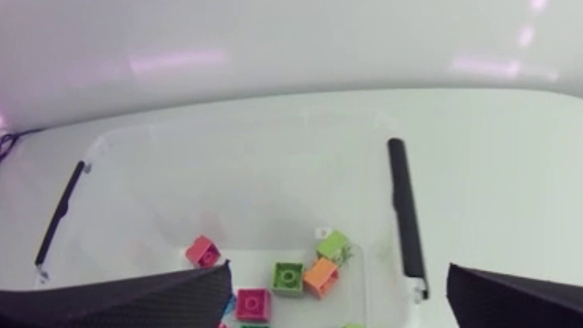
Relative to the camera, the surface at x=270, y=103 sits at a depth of 594 millimeters.
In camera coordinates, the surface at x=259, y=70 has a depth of 584 millimeters.
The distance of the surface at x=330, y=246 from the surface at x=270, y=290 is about 84 millimeters.
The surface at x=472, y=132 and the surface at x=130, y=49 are 573 millimeters apart.
